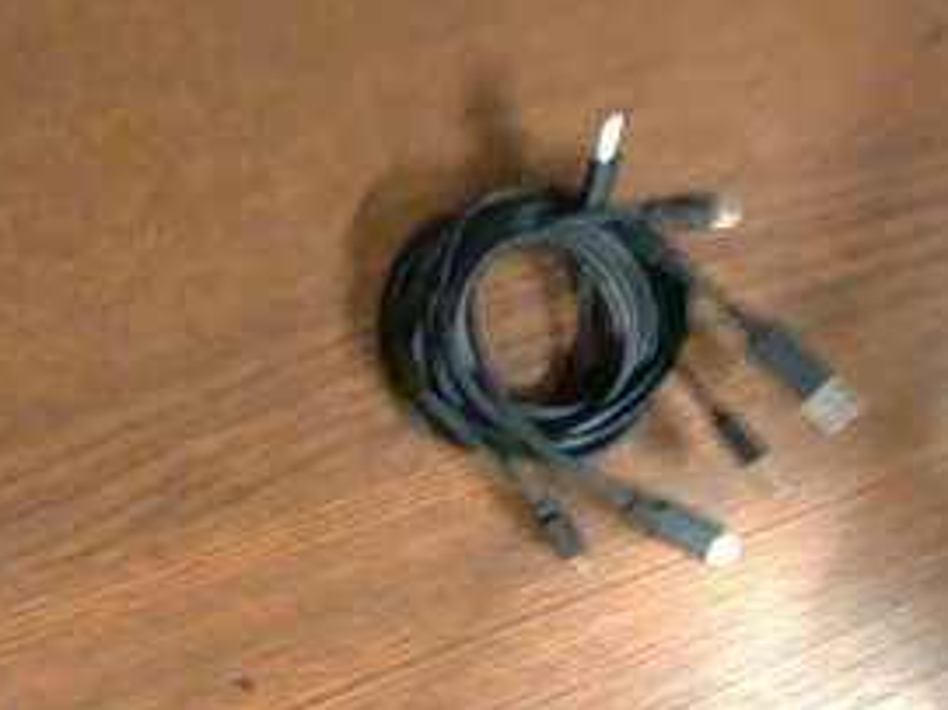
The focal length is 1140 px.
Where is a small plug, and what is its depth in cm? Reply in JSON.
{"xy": [806, 375], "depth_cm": 34.9}
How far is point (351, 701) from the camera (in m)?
0.328
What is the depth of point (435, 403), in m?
0.329
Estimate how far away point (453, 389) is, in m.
0.330
